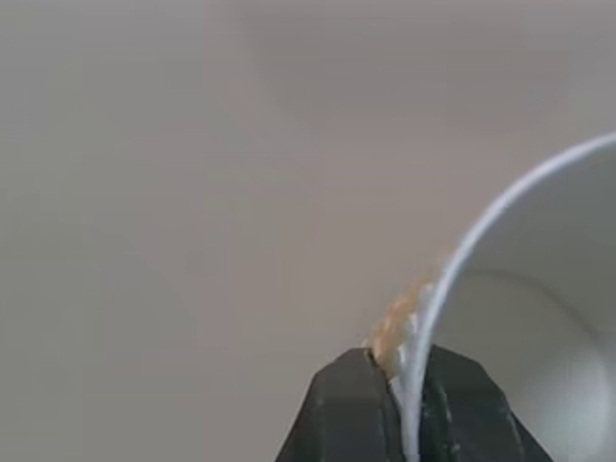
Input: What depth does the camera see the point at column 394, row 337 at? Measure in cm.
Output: 8.8 cm.
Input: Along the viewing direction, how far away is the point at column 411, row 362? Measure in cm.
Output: 7.8 cm.
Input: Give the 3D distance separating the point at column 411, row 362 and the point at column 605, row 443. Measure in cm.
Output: 7.8 cm.
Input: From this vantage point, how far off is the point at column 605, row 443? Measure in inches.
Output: 5.4 in.
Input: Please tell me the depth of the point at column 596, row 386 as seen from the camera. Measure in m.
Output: 0.140 m.
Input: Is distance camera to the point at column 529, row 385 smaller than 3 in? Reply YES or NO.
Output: NO.
